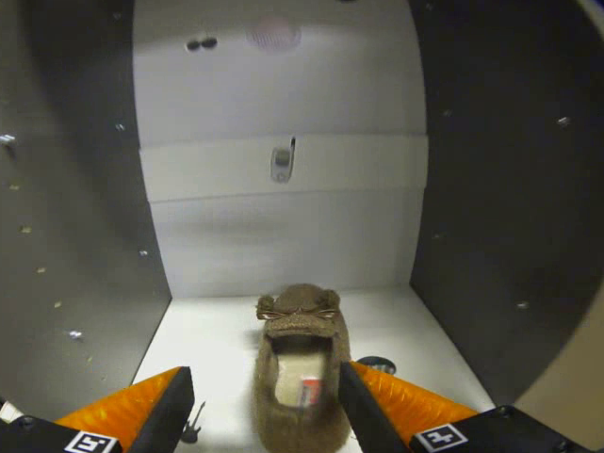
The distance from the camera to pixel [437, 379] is 238 millimeters.
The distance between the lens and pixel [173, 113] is 303 millimeters.
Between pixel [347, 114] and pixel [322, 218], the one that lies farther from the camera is pixel [322, 218].
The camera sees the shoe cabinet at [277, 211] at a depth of 364 millimeters.
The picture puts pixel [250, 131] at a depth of 322 millimeters.
